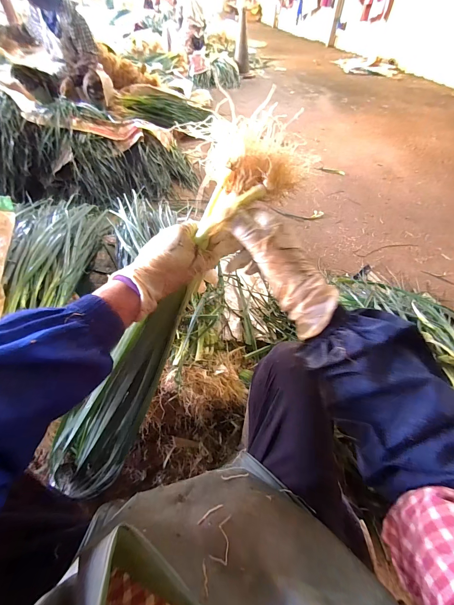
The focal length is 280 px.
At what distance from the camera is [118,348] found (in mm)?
383

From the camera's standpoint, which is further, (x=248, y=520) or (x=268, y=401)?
(x=268, y=401)

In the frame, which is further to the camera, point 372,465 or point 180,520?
point 372,465

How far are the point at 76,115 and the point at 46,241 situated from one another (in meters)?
1.308

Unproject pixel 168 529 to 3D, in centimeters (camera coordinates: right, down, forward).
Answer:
(-4.7, 18.4, 22.5)

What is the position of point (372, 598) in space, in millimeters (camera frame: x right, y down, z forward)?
(87, 178, 167)

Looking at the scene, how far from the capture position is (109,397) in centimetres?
43.4

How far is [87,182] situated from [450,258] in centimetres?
191.3

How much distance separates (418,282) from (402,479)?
4.039ft

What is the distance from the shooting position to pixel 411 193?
1.792m

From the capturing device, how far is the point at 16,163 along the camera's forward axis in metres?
1.494

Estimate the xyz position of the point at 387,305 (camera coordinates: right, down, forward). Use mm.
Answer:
(505, 10, 873)

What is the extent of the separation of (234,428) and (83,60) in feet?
9.077

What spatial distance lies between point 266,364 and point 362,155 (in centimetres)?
235.2

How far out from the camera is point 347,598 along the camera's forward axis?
16.9 centimetres

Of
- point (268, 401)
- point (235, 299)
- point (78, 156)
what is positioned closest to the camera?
point (268, 401)

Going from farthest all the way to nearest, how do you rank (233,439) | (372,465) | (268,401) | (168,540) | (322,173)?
1. (322,173)
2. (233,439)
3. (268,401)
4. (372,465)
5. (168,540)

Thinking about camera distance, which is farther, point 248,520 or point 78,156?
point 78,156

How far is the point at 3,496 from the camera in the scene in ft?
0.632

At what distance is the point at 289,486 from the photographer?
400mm

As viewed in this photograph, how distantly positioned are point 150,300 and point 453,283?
4.753 feet

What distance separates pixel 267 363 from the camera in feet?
1.588

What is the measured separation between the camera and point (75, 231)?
90.7cm
